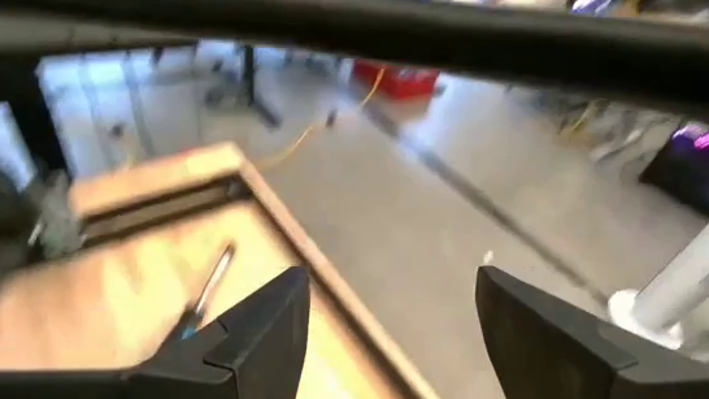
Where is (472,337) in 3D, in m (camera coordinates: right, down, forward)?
(0.451, 0.529, 1.592)

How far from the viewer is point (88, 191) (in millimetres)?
769

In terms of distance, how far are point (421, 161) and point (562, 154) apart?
1063 millimetres

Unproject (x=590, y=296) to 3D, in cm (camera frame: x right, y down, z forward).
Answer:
(104.6, 43.3, 183.5)

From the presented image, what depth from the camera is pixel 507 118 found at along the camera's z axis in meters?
3.04

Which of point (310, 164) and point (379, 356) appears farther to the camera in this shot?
point (310, 164)

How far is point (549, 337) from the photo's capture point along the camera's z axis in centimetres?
7.1

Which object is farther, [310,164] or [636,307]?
[310,164]

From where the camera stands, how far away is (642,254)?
2.12 metres

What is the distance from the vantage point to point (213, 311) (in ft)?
2.06

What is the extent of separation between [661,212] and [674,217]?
0.07m

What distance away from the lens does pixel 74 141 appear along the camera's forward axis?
2.10 m

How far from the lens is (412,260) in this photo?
1.85 m

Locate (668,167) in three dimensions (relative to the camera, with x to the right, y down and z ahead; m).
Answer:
(1.944, -0.200, 2.575)

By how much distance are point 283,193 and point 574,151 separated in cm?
201.8

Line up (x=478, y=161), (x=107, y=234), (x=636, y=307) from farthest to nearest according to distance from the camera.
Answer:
(x=478, y=161) → (x=636, y=307) → (x=107, y=234)

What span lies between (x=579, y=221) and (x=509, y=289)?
246.5 centimetres

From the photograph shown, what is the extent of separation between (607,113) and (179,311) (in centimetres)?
356.6

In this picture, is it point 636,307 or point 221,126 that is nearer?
point 636,307

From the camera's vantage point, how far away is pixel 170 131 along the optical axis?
2.28 metres

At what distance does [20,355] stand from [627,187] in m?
2.98

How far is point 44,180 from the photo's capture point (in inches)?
28.90

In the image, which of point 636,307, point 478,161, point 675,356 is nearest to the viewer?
point 675,356
